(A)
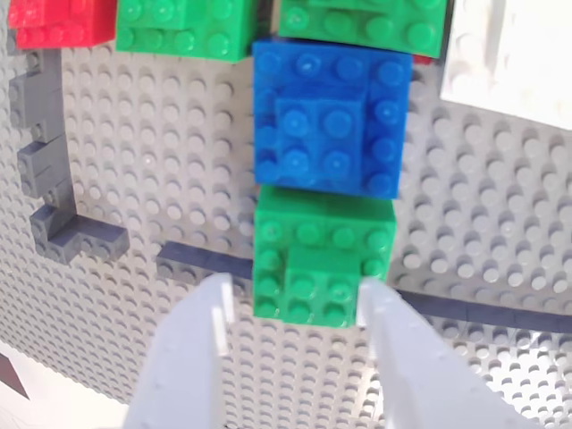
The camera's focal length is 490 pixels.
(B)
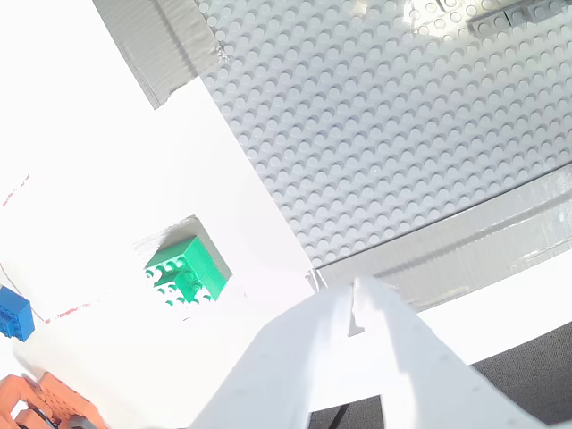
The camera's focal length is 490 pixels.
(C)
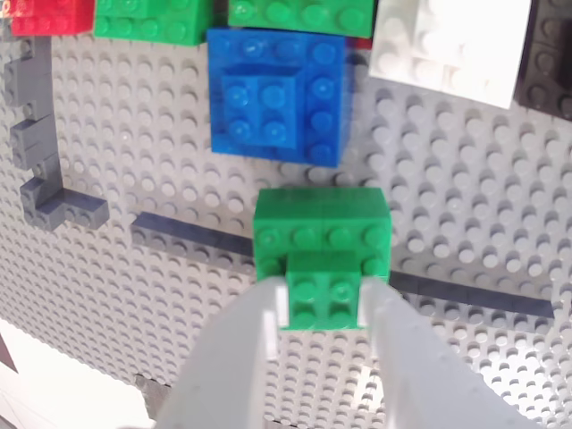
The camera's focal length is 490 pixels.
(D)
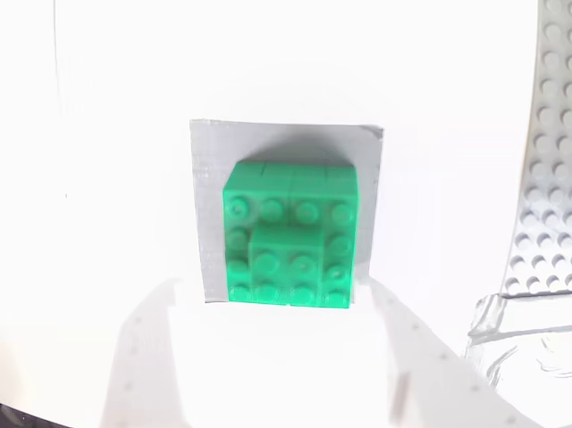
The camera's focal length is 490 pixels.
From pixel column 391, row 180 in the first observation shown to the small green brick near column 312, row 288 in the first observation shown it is 29 millimetres.
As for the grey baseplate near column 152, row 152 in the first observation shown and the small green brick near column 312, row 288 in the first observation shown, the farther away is the grey baseplate.
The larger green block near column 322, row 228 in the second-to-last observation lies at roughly 117 millimetres from the camera.
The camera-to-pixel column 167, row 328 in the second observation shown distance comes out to 290 millimetres.
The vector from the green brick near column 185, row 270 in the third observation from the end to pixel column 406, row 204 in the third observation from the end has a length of 116 millimetres.
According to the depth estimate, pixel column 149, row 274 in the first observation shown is 167 millimetres from the camera.
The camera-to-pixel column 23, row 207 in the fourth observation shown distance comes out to 137 millimetres.
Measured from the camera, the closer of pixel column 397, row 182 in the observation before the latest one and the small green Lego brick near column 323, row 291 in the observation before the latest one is the small green Lego brick near column 323, row 291 in the observation before the latest one.
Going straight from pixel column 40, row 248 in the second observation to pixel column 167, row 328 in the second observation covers 106 millimetres.
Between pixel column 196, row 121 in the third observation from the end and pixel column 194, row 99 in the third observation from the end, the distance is 11 millimetres.
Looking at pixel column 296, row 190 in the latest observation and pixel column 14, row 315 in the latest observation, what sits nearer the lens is pixel column 296, row 190 in the latest observation.
